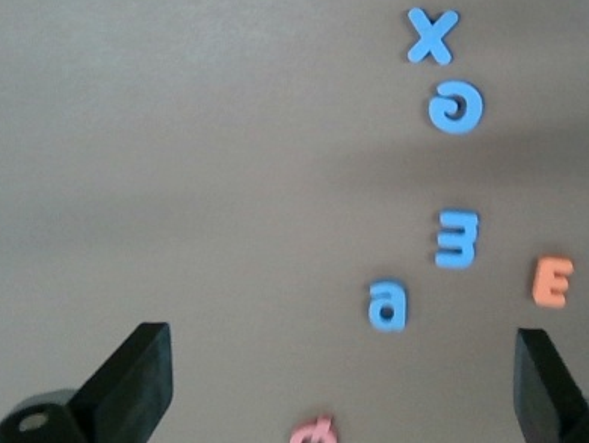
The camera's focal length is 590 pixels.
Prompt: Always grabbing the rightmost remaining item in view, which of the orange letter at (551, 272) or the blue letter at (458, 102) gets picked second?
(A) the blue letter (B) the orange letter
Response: A

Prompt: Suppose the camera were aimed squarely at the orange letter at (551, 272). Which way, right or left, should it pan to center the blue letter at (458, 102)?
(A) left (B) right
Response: A

